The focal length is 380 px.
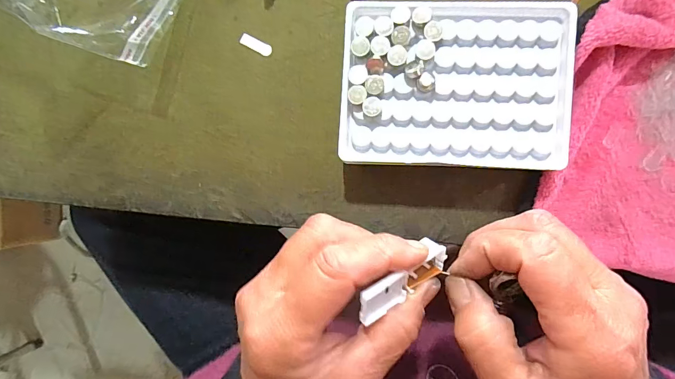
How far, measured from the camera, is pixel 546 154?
21.5cm

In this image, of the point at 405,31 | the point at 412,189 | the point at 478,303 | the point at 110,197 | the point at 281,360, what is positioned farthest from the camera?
the point at 110,197

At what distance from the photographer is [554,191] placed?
0.230m

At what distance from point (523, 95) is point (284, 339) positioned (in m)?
0.184

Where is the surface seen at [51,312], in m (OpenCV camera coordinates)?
(-0.814, 0.351, 1.094)

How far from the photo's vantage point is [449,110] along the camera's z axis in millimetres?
222

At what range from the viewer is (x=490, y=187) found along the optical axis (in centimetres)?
24.3

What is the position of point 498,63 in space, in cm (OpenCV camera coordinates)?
(9.3, -7.3, 21.8)

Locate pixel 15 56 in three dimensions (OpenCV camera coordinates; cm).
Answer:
(-23.8, -9.8, 29.0)

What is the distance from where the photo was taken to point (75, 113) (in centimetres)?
28.4

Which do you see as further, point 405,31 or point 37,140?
point 37,140

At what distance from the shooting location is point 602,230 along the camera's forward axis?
234mm

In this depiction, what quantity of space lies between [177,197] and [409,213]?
0.541 feet

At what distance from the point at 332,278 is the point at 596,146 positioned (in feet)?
0.638

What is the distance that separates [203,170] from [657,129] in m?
0.297

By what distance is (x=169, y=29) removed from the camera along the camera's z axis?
277 mm

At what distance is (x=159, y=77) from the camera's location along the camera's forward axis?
0.908 ft

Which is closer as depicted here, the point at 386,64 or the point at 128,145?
the point at 386,64

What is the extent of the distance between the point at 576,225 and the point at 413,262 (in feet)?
0.431

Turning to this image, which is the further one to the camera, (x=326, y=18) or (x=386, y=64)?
(x=326, y=18)

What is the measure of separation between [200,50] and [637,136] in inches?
11.56

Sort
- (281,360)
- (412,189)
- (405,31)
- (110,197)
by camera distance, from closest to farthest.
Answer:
(281,360)
(405,31)
(412,189)
(110,197)

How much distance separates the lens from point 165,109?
0.276 meters
